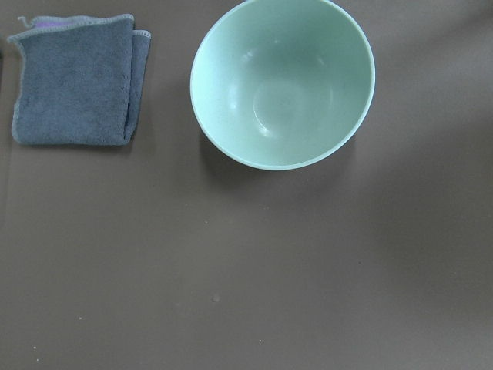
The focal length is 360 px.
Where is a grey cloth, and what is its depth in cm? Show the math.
Location: (85, 65)
Endpoints: (78, 16), (82, 144)
Size in the image = √((82 - 78)² + (144 - 16)²) = 128 px
Physical size ≈ 13.0 cm
Depth = focal length · physical size / size in the image = 360 · 13.0 / 128 = 36.6 cm
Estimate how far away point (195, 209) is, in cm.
32.0
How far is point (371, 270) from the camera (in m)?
0.289
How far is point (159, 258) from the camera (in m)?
0.320
